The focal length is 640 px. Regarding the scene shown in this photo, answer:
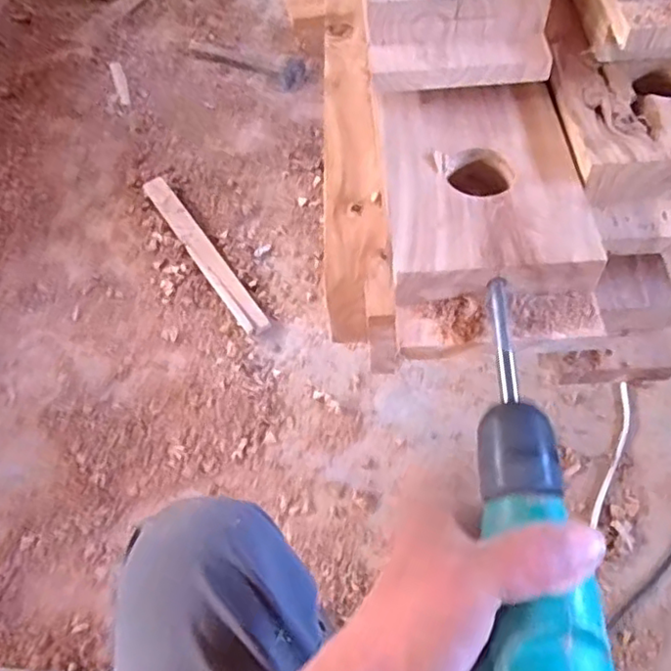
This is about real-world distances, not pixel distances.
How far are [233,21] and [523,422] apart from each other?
1.72 m

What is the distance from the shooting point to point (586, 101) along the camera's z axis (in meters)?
0.42

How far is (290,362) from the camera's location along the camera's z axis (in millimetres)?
1098

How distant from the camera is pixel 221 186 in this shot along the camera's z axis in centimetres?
134.3

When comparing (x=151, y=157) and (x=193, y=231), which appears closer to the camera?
(x=193, y=231)

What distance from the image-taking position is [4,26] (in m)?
1.72

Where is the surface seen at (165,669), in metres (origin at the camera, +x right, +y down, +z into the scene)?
(-0.108, 0.213, 0.406)

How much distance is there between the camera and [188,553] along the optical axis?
1.420 ft

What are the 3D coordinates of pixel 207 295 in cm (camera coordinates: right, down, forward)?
(-23.6, -7.3, 117.9)

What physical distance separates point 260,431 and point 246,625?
59.7 centimetres

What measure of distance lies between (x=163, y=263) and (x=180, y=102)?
0.52m

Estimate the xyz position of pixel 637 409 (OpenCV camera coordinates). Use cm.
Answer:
(47.3, 11.6, 100.0)

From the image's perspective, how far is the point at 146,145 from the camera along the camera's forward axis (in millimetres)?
1461

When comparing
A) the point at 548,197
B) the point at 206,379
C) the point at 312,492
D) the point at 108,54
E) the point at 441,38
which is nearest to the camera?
the point at 548,197

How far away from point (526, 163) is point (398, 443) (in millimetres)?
663

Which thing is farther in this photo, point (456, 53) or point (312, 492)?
point (312, 492)

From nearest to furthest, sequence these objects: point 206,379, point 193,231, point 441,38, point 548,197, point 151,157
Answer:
point 548,197 → point 441,38 → point 206,379 → point 193,231 → point 151,157

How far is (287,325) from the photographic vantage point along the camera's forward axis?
113.9 centimetres

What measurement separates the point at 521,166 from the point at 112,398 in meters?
0.86

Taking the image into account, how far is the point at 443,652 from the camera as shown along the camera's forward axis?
269 millimetres

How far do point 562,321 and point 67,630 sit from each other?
0.81 meters

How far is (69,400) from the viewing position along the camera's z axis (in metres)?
1.08

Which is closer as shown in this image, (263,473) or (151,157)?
(263,473)
